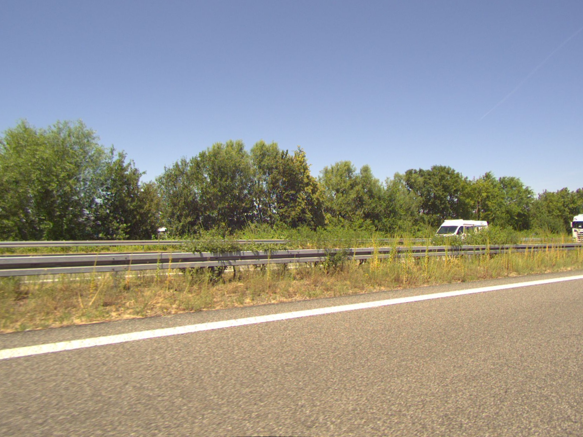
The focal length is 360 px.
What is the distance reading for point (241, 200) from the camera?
36555mm

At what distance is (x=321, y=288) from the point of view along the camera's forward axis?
7.75 m

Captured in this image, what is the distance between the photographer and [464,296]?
7.45 metres

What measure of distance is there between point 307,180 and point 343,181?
5.54m

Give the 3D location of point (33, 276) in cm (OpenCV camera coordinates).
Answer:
(-418, 90, 559)

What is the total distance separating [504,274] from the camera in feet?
35.4

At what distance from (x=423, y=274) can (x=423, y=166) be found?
147ft

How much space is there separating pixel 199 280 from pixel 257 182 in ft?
91.1

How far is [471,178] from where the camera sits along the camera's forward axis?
56.5 meters

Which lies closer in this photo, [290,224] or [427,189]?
[290,224]

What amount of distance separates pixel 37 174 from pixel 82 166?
3.22 metres

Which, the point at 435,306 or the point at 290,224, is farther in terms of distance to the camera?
the point at 290,224

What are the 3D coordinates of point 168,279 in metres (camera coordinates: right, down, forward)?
(-2.73, 1.30, 7.79)

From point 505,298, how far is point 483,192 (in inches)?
2139

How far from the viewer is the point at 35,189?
75.0ft

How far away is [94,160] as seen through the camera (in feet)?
80.6

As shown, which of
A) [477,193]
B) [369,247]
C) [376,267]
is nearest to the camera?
[376,267]

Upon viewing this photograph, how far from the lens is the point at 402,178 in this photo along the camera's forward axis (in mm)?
49383

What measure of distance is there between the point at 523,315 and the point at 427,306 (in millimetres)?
1429

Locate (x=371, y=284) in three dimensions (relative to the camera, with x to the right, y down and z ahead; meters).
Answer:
(1.84, 1.48, 8.46)

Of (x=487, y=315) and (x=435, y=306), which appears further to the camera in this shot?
(x=435, y=306)

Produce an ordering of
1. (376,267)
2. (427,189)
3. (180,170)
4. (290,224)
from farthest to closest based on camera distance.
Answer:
1. (427,189)
2. (290,224)
3. (180,170)
4. (376,267)

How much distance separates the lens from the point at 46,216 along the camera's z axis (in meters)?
24.8
